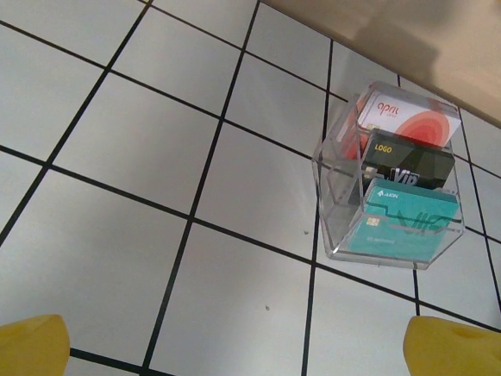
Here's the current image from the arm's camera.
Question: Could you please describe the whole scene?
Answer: A clear, tiered plastic holder with cards in it sits on a surface of pale tiles with dark grout lines. Two yellow fingertips, probably the gripper's, show at the bottom corners. A plain beige surface fills the upper right corner.

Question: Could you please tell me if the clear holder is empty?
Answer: No, it isn't.

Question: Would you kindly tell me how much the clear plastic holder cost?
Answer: I'm sorry, but the photo can't tell me what the holder cost.

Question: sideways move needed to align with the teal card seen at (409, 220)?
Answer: right 136mm

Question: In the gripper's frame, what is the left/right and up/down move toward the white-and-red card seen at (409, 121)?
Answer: right 138mm, then up 16mm

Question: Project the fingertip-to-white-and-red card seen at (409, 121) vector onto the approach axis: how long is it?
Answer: 202mm

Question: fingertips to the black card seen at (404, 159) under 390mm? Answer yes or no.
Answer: yes

